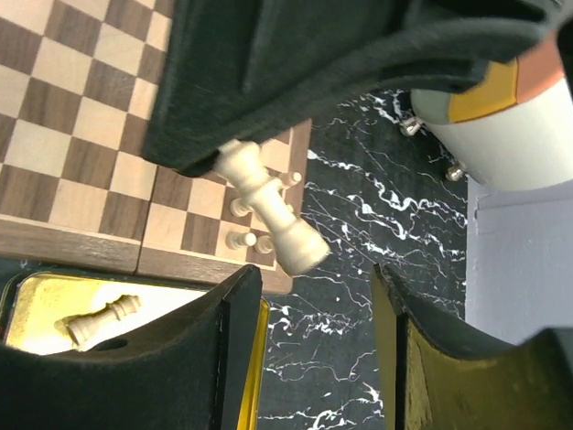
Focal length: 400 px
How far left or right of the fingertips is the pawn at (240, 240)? Left: 68 millimetres
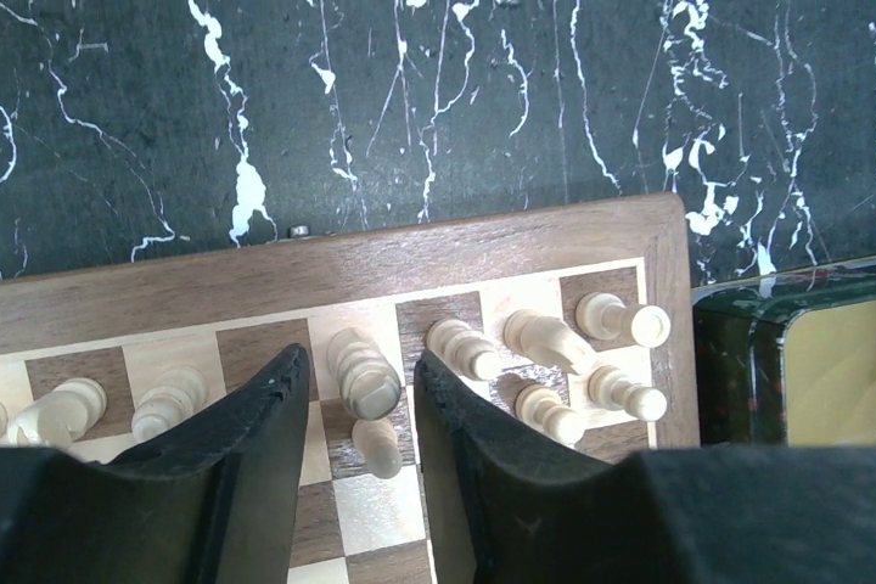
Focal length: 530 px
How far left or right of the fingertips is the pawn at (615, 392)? Right: 90 millimetres
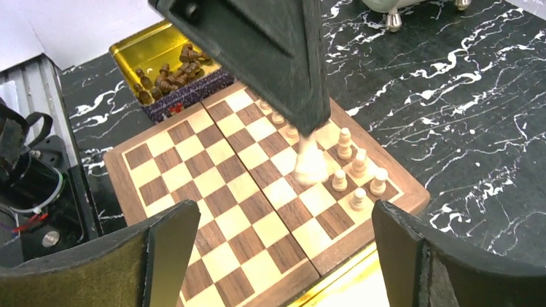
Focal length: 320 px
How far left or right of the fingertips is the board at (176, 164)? Left: 141 millimetres
